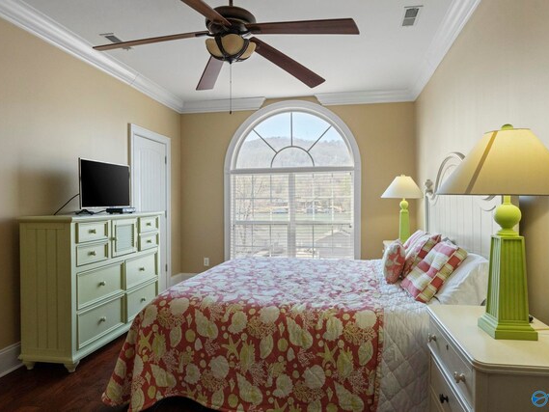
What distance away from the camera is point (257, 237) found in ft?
15.6

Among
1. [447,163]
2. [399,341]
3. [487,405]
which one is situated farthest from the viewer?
[447,163]

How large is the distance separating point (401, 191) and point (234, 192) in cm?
235

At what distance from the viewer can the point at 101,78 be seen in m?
3.42

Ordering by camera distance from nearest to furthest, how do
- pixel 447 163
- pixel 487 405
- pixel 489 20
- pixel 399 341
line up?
1. pixel 487 405
2. pixel 399 341
3. pixel 489 20
4. pixel 447 163

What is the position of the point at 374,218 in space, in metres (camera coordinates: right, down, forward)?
(1.33, 0.17, 4.34)

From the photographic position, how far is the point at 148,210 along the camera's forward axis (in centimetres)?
418

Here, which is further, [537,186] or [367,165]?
[367,165]

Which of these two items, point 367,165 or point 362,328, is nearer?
point 362,328

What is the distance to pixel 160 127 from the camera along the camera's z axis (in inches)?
174

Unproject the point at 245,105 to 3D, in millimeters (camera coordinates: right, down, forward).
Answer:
(-406, -1413, 4655)

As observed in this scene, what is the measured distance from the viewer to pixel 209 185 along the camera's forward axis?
15.9 ft

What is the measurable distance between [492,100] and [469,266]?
3.27 ft

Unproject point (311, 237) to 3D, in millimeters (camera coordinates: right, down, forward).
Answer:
(513, 444, 4591)

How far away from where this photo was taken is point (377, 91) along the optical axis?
4.26 meters

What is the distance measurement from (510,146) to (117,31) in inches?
119

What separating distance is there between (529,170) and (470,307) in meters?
0.74

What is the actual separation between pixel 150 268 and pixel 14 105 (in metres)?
1.81

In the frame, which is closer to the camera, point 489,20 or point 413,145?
point 489,20

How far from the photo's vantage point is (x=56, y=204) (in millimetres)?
2880

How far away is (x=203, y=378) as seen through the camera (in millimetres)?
1861

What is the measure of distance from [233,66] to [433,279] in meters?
2.81

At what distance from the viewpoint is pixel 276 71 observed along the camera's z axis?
3664mm
